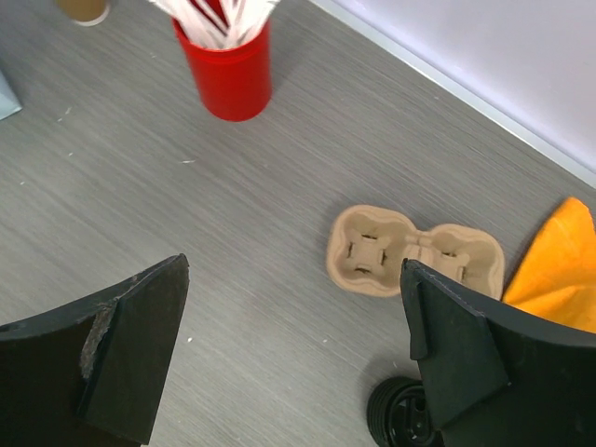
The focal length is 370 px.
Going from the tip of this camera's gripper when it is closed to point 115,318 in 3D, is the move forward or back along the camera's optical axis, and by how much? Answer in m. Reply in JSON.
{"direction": "back", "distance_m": 0.058}

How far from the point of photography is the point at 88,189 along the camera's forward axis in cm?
49.6

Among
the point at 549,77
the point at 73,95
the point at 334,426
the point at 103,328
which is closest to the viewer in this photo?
the point at 103,328

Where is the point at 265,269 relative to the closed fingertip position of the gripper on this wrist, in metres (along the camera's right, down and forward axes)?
(-0.042, 0.044, 0.338)

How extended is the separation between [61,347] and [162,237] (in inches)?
17.32

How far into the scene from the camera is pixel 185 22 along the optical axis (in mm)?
391

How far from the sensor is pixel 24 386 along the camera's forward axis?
0.202 feet

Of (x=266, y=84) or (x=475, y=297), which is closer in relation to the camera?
(x=475, y=297)

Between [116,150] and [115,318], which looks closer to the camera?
[115,318]

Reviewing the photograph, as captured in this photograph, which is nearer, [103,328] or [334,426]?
[103,328]

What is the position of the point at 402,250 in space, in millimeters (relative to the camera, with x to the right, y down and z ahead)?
(126, 33, 444)

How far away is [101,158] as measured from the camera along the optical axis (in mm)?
506

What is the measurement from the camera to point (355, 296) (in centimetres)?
48.7

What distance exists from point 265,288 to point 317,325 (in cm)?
8.3

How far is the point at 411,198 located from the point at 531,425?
1.546 feet

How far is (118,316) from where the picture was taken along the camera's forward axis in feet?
0.30

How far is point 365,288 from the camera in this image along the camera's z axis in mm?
426

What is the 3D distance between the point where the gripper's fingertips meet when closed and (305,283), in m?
0.34

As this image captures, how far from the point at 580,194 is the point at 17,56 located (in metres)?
0.86

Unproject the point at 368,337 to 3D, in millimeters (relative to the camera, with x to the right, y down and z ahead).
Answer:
(90, 150, 477)

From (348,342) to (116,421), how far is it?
1.349 ft

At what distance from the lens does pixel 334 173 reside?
1.709ft

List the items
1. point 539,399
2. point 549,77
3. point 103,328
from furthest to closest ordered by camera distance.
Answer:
point 549,77 > point 103,328 > point 539,399

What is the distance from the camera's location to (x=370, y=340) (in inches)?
18.75

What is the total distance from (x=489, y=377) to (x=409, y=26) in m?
0.59

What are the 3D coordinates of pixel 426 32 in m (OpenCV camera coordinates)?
(0.190, -0.286, 0.542)

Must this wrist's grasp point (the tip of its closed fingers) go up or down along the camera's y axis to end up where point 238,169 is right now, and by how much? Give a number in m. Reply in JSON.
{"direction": "up", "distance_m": 0.093}
